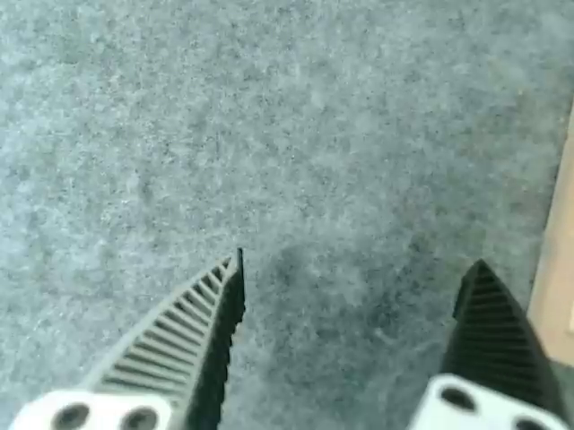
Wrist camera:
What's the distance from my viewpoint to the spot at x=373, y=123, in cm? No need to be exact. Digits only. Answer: 17
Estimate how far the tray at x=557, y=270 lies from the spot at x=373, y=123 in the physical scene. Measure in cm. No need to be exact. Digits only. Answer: 9
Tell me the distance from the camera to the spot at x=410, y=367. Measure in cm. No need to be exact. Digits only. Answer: 17
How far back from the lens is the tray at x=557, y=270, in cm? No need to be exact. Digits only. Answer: 16
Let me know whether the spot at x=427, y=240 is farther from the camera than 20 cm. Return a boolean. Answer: False
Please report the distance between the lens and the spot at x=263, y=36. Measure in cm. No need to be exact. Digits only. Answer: 17
